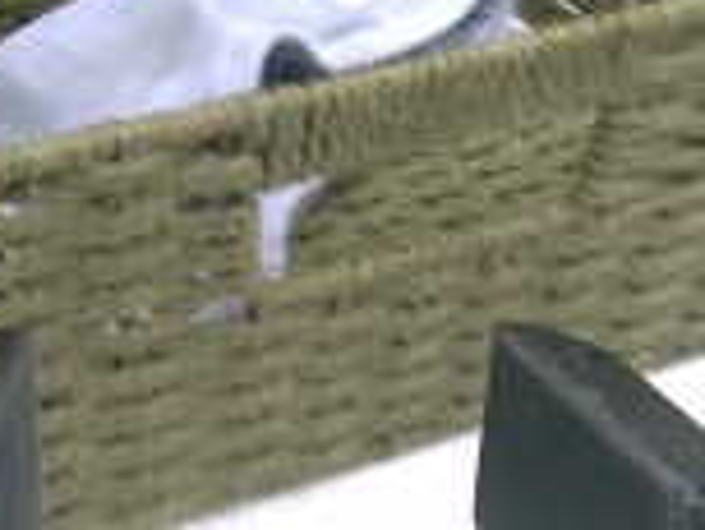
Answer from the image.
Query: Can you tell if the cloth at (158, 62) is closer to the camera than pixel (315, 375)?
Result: No
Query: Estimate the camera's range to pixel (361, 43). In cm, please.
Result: 34.1
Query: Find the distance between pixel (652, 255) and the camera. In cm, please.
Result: 26.9
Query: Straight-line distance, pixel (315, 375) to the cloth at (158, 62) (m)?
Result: 0.127
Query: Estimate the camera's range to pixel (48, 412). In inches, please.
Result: 7.9
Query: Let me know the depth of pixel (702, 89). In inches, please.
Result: 9.4
